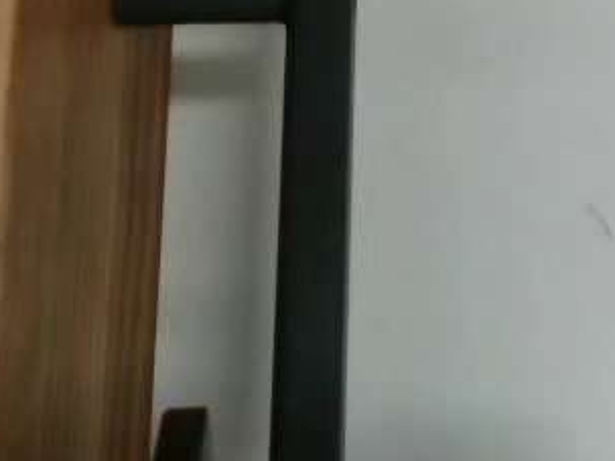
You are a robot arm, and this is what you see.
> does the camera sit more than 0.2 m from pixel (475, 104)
Yes
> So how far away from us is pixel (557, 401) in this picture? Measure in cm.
About 29.6 cm
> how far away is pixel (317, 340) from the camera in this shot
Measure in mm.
About 249 mm
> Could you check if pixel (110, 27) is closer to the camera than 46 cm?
Yes
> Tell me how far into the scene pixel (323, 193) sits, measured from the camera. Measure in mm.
About 256 mm
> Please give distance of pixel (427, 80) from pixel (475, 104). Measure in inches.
About 0.6 in
